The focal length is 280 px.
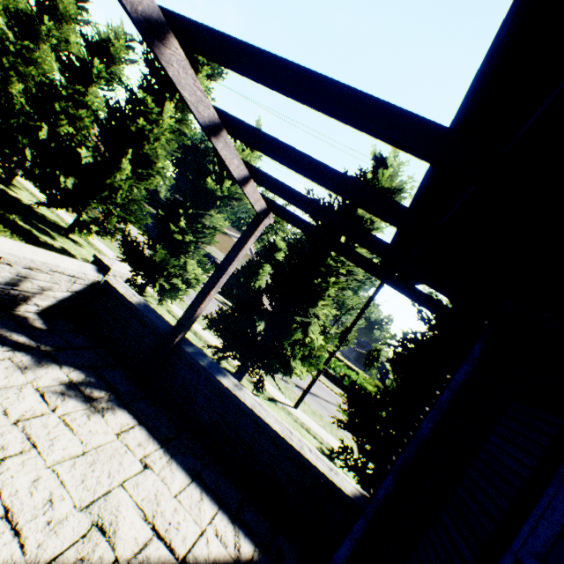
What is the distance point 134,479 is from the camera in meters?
2.57

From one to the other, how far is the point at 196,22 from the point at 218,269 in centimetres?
266

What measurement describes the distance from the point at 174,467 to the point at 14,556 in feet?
4.81

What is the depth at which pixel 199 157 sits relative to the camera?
63.2 meters

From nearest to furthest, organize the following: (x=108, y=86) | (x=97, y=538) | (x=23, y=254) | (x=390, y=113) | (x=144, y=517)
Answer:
1. (x=390, y=113)
2. (x=97, y=538)
3. (x=144, y=517)
4. (x=23, y=254)
5. (x=108, y=86)

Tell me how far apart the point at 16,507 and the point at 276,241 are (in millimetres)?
31700

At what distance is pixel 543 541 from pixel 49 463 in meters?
3.21

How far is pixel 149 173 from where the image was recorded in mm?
14422

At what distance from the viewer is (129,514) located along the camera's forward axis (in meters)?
2.28

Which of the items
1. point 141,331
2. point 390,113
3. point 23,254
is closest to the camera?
point 390,113

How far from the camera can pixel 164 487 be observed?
2.70 metres

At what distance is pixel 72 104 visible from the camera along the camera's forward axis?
1485 cm

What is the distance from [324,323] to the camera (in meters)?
10.3

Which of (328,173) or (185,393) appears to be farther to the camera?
(185,393)

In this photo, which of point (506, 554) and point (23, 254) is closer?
point (506, 554)

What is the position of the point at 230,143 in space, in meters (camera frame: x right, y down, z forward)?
(-0.48, -1.29, 2.63)

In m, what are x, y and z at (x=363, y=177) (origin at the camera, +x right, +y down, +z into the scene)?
(2.84, -3.64, 9.84)

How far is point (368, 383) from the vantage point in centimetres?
1078

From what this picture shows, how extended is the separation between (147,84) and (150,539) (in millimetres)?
16589

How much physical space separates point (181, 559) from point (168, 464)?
2.95ft

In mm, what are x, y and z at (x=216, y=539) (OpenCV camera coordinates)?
(-597, 2344, 2564)

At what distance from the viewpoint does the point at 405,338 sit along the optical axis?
10148 mm

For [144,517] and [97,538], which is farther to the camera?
[144,517]
